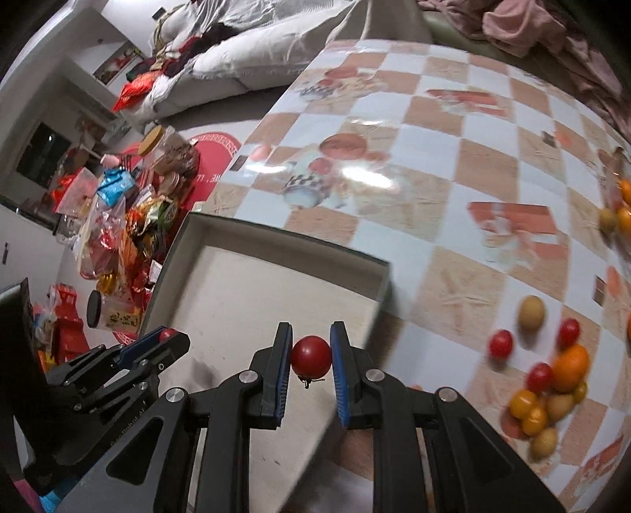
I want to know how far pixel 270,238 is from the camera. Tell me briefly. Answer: Roughly 20.7 centimetres.
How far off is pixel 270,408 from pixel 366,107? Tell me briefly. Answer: About 30.3 centimetres.
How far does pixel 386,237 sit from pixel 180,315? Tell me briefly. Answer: Around 22.3 centimetres, point to point.
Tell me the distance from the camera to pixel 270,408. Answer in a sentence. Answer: It's 6.6 centimetres away.
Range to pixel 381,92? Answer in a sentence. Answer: Its depth is about 23.7 centimetres.
